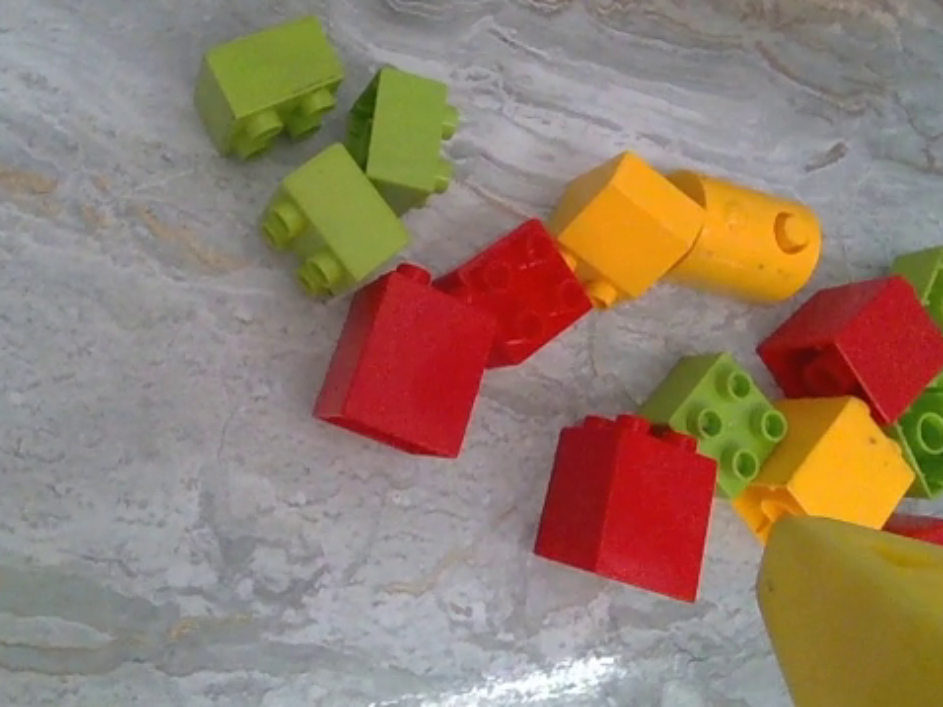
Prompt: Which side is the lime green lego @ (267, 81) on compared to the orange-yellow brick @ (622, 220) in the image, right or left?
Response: Left.

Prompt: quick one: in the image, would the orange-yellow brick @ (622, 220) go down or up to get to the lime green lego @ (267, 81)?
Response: Up.

